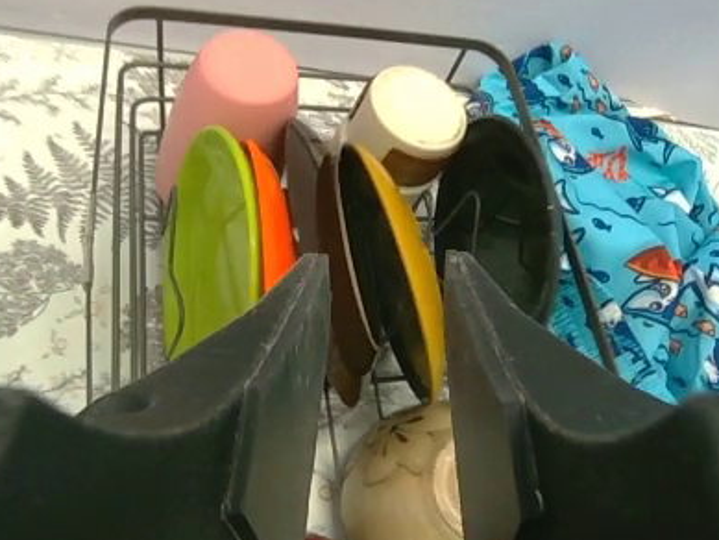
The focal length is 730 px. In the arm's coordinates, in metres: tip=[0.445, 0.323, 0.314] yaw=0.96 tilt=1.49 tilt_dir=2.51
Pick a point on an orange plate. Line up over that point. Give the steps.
Orange plate: pixel (267, 178)
Spot straight below the gripper: (216, 517)
Error right in the image ≈ -0.013 m (as if seen from straight overhead; perspective puts the point's pixel right of the landing spot)
Error up in the image ≈ 0.106 m
Image right, in the arm's axes = (cos(yaw), sin(yaw)) = (cos(0.96), sin(0.96)) = (0.574, 0.819)
Image up, in the arm's axes = (-sin(yaw), cos(yaw)) = (-0.819, 0.574)
Move = error right · image right + error up · image up = -0.013 · (0.574, 0.819) + 0.106 · (-0.819, 0.574) = (-0.094, 0.050) m
Goal = tip + move = (0.445, 0.323) + (-0.094, 0.050) = (0.351, 0.373) m
Distance to move = √((-0.094)² + 0.050²) = 0.106 m
Lined up before moving (within 0.02 m)? 0.106 ≥ 0.02, so no
